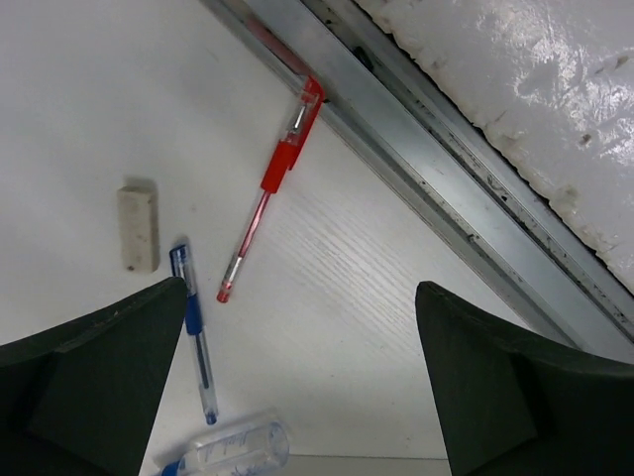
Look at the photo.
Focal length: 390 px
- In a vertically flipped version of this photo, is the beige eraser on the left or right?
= left
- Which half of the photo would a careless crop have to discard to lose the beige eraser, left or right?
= left
